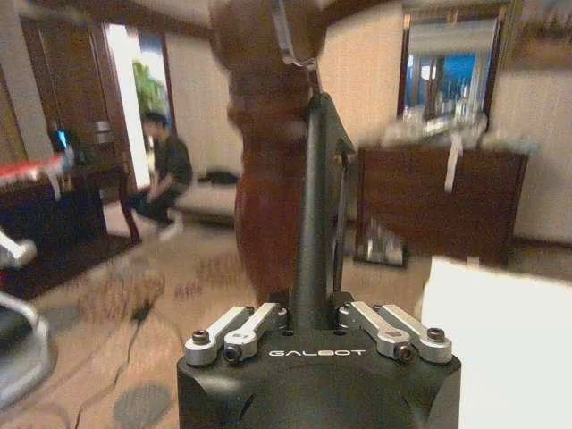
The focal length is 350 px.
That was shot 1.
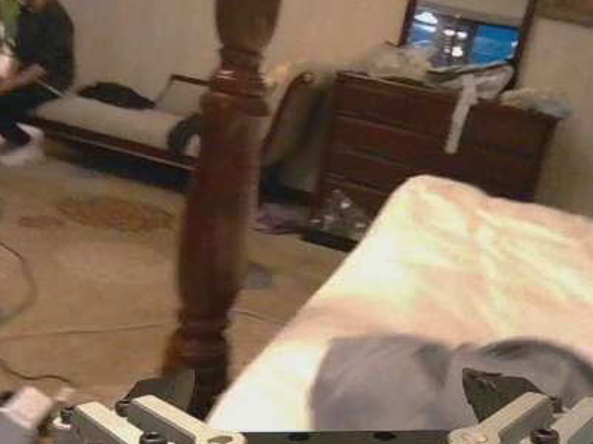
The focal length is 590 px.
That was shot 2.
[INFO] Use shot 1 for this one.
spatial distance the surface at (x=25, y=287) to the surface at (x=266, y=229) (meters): 2.85
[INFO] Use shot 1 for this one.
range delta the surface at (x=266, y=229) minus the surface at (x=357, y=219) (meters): -2.76
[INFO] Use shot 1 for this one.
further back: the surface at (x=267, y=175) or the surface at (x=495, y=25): surface at (x=495, y=25)
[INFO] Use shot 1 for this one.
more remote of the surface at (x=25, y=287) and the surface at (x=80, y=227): surface at (x=80, y=227)
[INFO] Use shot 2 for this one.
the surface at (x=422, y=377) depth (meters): 0.34
